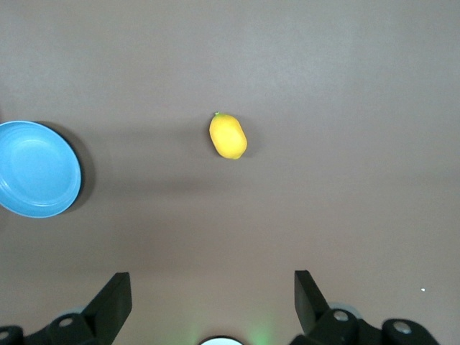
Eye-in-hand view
The straight-line distance between the blue plate at (40, 172) and the dimpled oval lemon at (226, 131) is 38.9 centimeters.
Side to side, the width of the dimpled oval lemon is about 5.6 centimeters.
The z-distance from the camera to the blue plate at (40, 172) is 55.6 centimeters.
